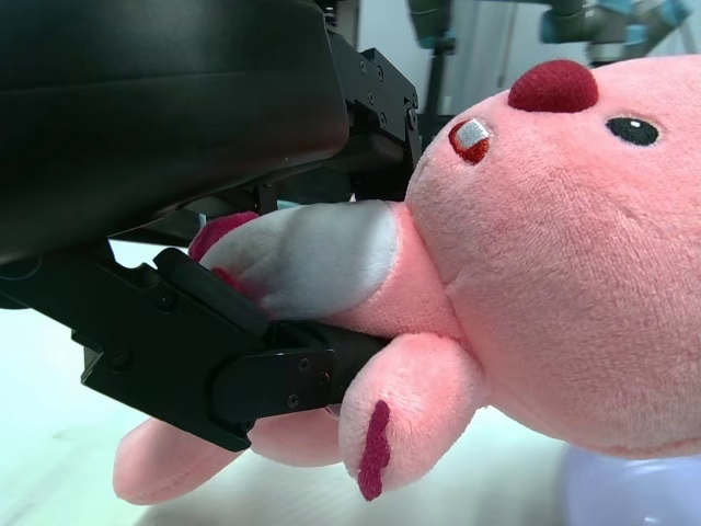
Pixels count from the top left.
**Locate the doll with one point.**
(548, 264)

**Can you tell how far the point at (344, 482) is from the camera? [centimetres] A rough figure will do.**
23 centimetres.

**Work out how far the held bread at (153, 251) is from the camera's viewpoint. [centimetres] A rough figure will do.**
I can't see the held bread here.

